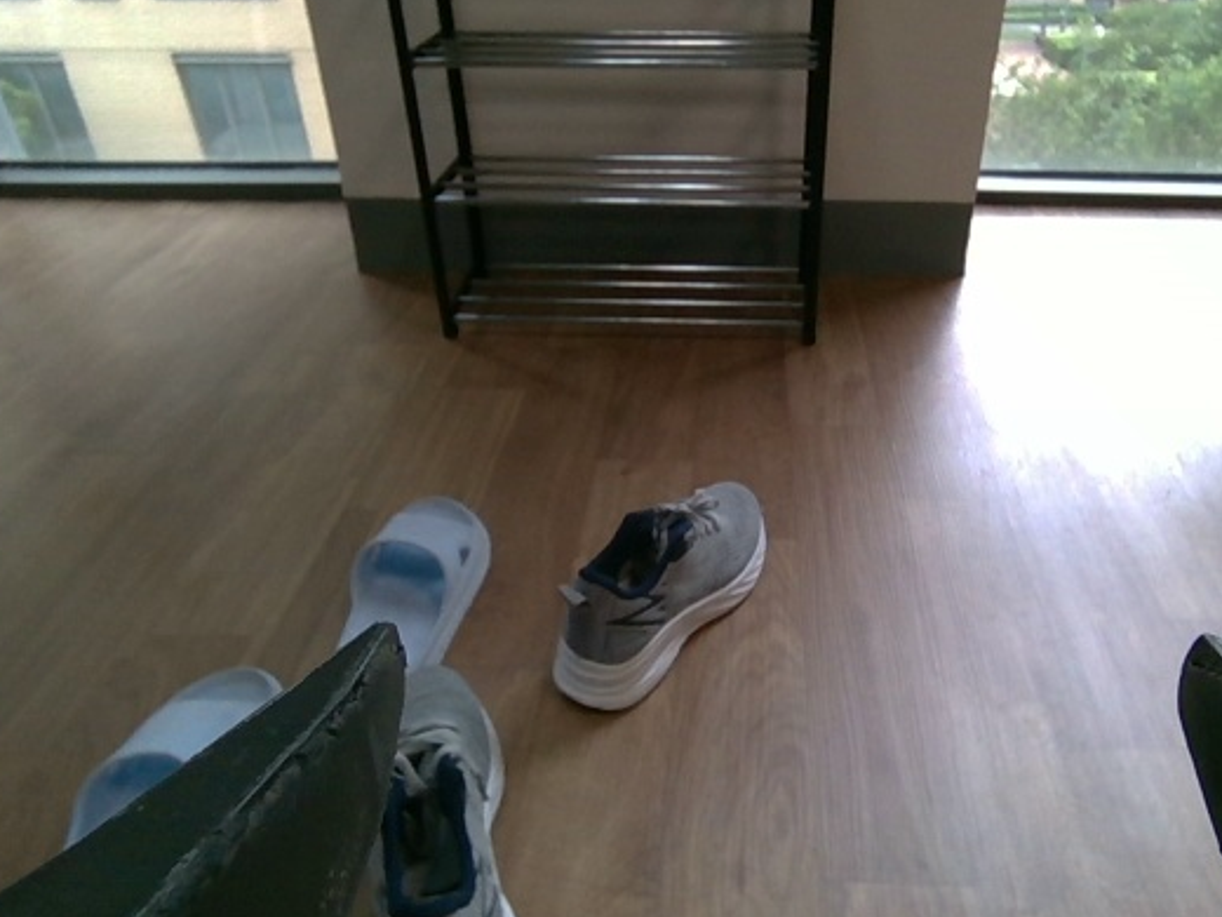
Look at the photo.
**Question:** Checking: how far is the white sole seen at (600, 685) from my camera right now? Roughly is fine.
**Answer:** 701 millimetres, roughly.

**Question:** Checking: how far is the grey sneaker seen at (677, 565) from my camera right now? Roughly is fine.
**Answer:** 735 millimetres, roughly.

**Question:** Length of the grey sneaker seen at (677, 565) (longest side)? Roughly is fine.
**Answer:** It's about 233 millimetres long.

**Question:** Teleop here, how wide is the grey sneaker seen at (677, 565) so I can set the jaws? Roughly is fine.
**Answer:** Something like 96 millimetres.

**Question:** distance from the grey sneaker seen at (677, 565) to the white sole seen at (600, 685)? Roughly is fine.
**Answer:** About 108 millimetres.

